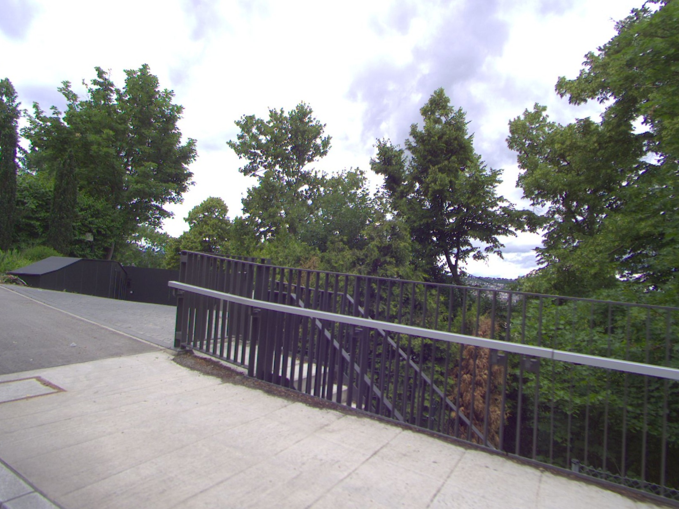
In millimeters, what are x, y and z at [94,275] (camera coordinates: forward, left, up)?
(12753, 7430, -620)

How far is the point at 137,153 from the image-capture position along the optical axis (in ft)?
64.2

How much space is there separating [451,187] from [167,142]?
13.2m

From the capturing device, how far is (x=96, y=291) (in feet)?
42.0

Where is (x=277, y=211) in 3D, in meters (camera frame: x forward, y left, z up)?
(24.09, 3.56, 2.38)

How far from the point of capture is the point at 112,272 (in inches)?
538

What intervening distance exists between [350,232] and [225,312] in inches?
571

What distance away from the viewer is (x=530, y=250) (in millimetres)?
21394

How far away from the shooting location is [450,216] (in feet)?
66.0

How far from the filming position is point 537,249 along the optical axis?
2131 cm

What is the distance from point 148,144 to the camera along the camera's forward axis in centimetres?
1947

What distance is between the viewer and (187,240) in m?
38.4

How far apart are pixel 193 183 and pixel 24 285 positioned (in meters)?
13.1

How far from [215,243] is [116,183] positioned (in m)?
22.6

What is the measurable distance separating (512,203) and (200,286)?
697 inches

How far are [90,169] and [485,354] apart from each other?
20590mm

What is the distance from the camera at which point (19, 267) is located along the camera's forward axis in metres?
11.4

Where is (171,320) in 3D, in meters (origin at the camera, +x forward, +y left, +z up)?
(7.96, 3.19, -1.21)

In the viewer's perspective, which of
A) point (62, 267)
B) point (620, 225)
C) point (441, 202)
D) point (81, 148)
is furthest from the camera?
point (441, 202)

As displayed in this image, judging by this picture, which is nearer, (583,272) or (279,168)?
(583,272)

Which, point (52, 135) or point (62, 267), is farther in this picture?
point (52, 135)

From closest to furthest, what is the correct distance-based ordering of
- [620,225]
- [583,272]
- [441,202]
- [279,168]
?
1. [620,225]
2. [583,272]
3. [441,202]
4. [279,168]

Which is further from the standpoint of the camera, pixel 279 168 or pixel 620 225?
pixel 279 168
